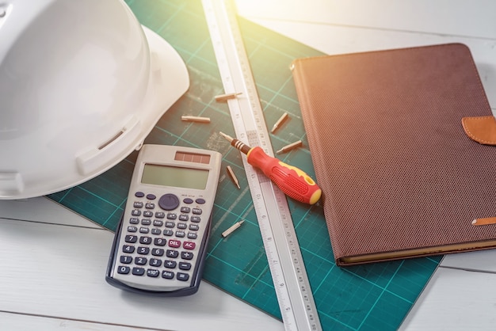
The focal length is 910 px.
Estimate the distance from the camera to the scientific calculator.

845 mm

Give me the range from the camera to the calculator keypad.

837 mm

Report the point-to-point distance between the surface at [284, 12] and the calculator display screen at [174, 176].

258 mm

